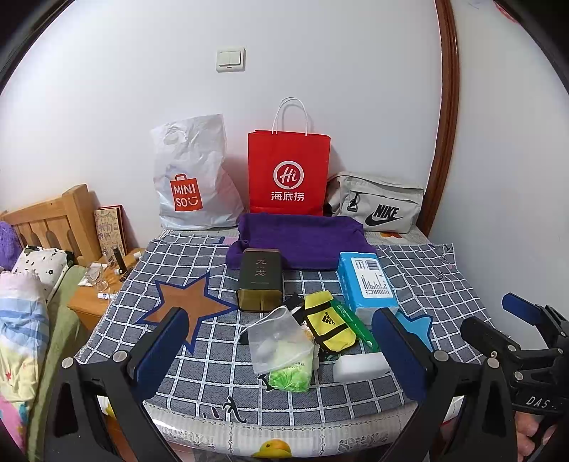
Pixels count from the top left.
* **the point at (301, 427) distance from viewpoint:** 22.3 cm
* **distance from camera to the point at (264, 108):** 58.1 cm
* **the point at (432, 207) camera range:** 74.5 cm
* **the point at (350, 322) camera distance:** 33.4 cm
